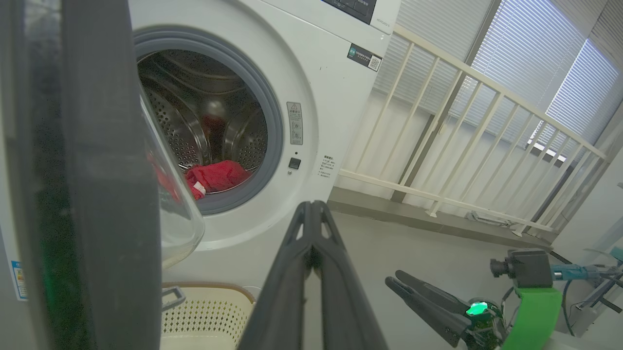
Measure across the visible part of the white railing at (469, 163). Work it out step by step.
Physical size ≈ 80.7 cm
Edge pixels: (451, 205), (504, 87)
Size in the image = √((504 - 451)² + (205 - 87)²) = 129 px
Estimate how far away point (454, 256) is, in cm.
129.7
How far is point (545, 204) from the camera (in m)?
1.88
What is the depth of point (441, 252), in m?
1.30
